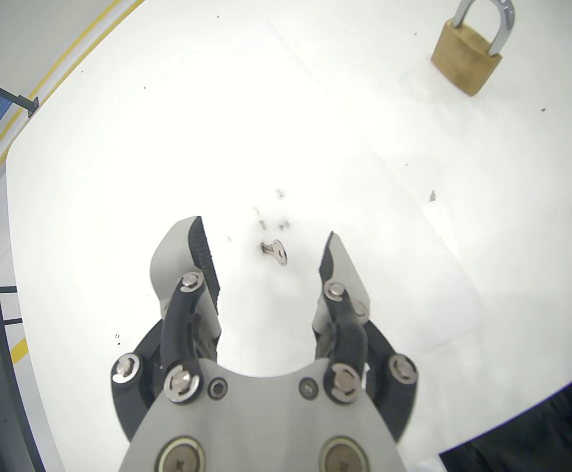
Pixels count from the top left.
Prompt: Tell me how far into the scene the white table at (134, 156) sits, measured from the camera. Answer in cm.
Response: I'd estimate 23.6 cm.

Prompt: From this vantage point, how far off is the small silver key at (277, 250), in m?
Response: About 0.172 m.

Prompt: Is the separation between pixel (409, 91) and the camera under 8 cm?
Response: No

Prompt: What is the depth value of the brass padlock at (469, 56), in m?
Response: I'd estimate 0.128 m.

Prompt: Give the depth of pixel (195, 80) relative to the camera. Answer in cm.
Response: Roughly 22.4 cm from the viewpoint.

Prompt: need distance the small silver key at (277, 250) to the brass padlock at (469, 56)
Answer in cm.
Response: It comes to 19.1 cm.

